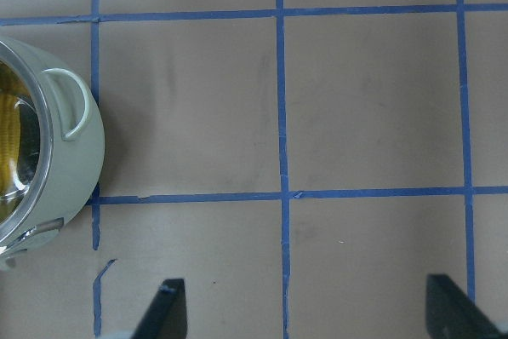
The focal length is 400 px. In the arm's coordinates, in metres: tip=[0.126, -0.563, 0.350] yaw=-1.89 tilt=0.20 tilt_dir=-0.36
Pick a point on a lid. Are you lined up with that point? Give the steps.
Lid: pixel (19, 125)
Spot straight below the gripper: (285, 213)
Offset right in the image ≈ -0.310 m
Offset up in the image ≈ 0.115 m
Image right, in the arm's axes = (cos(yaw), sin(yaw)) = (cos(-1.89), sin(-1.89)) = (-0.314, -0.949)
Image up, in the arm's axes = (-sin(yaw), cos(yaw)) = (0.949, -0.314)
Move = offset right × image right + offset up × image up = -0.310 × (-0.314, -0.949) + 0.115 × (0.949, -0.314) = (0.206, 0.258) m
Goal = tip + move = (0.126, -0.563) + (0.206, 0.258) = (0.332, -0.305) m
Distance to move = √(0.206² + 0.258²) = 0.330 m
Lined up (within 0.02 m)? 0.330 ≥ 0.02, so no
